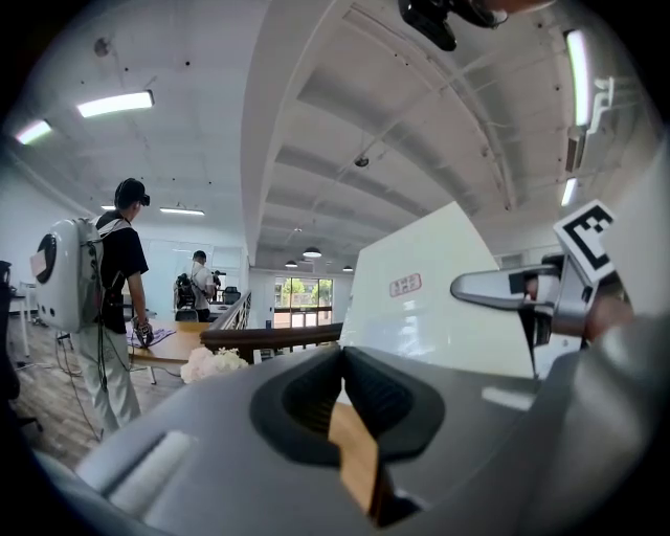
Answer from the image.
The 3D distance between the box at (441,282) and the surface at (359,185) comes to 3.82 meters.
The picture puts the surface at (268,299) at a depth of 6.46 meters.
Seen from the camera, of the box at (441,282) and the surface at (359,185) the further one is the surface at (359,185).
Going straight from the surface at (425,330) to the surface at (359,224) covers 5.33 meters.
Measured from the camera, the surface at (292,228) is 5.17 meters away.
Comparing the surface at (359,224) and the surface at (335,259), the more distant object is the surface at (335,259).
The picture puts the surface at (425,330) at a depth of 0.18 meters.
